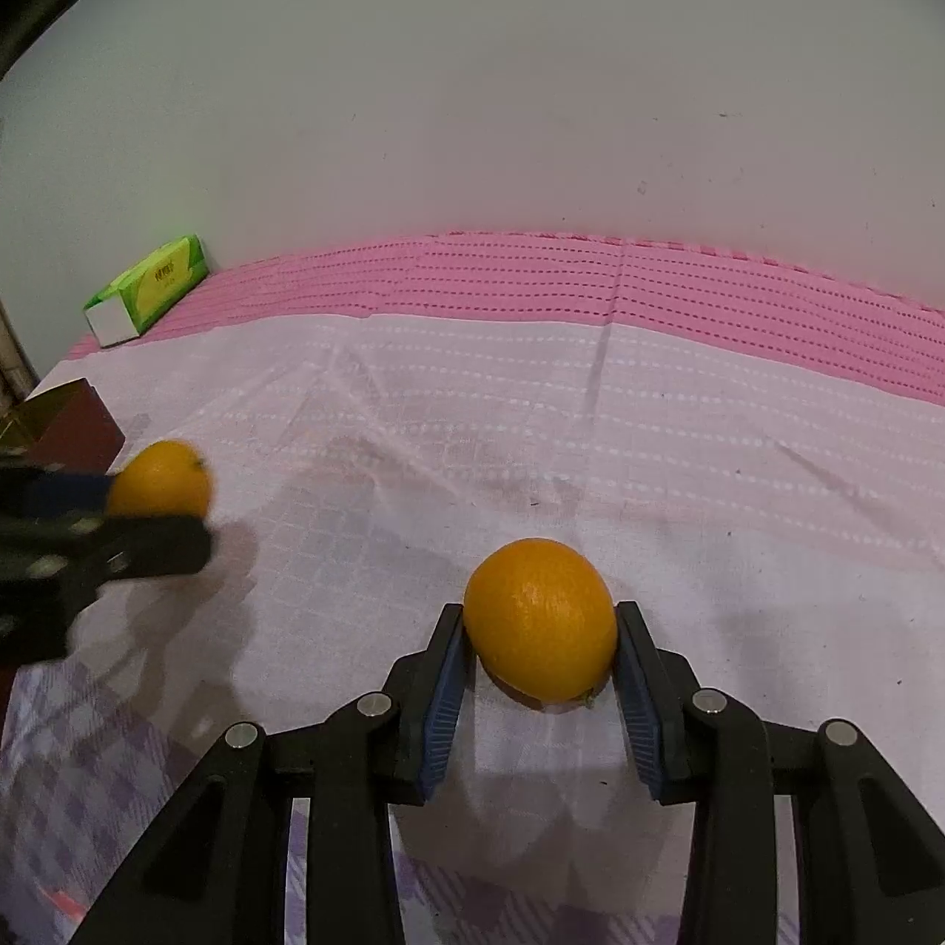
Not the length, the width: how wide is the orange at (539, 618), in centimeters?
Roughly 3.5 centimeters.
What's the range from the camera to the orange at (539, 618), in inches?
About 3.9 inches from the camera.
